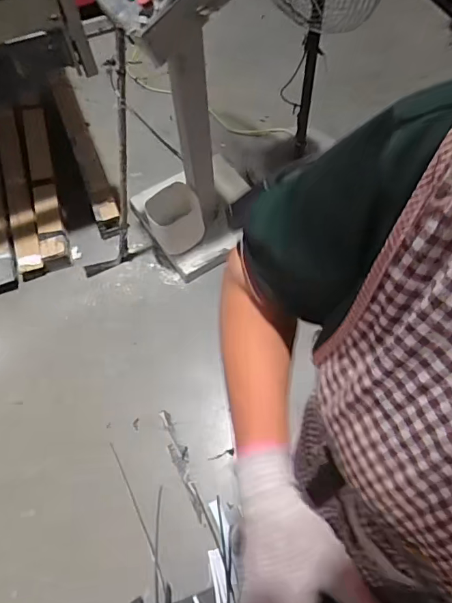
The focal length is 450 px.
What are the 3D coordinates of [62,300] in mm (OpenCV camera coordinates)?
(-568, -4, 1553)

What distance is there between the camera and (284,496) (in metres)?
0.33

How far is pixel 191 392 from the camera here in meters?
1.44

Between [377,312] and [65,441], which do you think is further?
[65,441]

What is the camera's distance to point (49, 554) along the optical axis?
1274mm

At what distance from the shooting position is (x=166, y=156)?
2191mm

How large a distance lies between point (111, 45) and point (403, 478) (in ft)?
8.35

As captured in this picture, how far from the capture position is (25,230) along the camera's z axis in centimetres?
169.0

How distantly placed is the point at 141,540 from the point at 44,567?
0.27m

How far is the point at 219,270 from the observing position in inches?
63.24

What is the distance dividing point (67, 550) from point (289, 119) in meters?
1.84

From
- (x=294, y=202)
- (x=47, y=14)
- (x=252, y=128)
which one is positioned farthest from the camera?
(x=252, y=128)

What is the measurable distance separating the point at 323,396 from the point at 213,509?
1.05 metres

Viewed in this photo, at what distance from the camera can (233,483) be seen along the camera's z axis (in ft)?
4.23

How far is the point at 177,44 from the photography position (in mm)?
1047

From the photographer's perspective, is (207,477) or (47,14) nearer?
(47,14)

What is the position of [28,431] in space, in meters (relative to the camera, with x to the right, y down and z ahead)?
(-0.627, 0.411, 1.418)

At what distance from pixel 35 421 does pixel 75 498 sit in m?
0.28

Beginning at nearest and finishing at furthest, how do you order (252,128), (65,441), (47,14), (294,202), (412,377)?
1. (412,377)
2. (294,202)
3. (47,14)
4. (65,441)
5. (252,128)

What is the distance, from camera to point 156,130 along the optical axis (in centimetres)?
216.9

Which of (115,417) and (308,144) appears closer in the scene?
(115,417)

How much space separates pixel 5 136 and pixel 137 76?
0.66 metres

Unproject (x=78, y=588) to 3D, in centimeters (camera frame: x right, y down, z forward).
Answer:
(-41.7, 80.9, 126.2)
